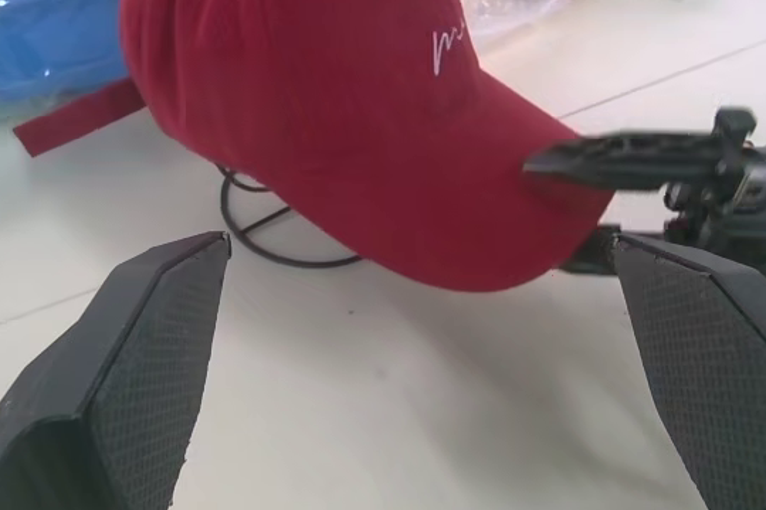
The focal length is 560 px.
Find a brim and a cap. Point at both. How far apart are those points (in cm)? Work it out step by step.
Brim: pixel (441, 207), depth ≈ 23.5 cm
Cap: pixel (295, 40), depth ≈ 22.2 cm
Difference across the image ≈ 8.9 cm
Depth difference = 23.5 - 22.2 = 1.3 cm
Straight-line distance = sqrt(difference across the image^2 + depth difference^2) = sqrt(8.9^2 + 1.3^2) = 9.0 cm
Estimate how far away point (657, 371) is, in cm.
8.7
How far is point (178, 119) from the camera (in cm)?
24.9
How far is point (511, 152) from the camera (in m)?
0.24
